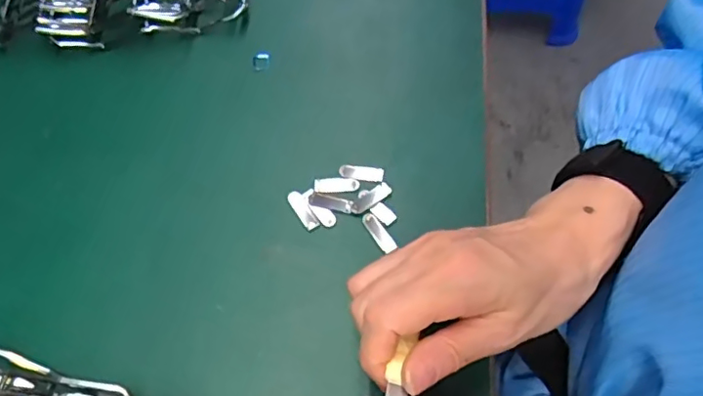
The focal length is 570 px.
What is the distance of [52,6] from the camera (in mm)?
403

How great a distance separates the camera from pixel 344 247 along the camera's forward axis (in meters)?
0.337

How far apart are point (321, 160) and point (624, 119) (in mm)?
172

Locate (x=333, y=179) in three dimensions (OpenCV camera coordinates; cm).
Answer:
(-1.2, -1.2, 36.0)

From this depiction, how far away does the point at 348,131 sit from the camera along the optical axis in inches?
14.80

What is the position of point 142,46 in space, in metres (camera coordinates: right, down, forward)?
(-0.154, -0.111, 0.407)

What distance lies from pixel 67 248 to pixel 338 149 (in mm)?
180

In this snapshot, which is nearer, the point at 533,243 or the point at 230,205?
the point at 533,243

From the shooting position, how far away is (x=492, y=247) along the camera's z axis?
0.868ft

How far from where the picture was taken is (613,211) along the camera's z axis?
0.955ft

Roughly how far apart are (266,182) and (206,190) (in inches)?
1.52

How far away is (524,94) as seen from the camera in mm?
1314

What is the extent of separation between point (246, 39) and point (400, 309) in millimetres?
254

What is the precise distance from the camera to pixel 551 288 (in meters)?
0.265

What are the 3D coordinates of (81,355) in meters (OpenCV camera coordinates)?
(-0.153, 0.089, 0.308)

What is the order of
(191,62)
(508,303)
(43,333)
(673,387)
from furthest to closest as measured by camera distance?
(191,62), (43,333), (508,303), (673,387)

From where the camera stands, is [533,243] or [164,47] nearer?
[533,243]

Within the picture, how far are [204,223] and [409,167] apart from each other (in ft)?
0.441

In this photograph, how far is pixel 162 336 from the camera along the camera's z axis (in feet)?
1.028

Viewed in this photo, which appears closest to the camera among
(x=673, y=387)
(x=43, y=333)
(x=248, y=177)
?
(x=673, y=387)

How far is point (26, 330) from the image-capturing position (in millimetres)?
315

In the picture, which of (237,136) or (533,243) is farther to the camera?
(237,136)

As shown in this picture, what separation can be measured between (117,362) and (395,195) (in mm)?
190
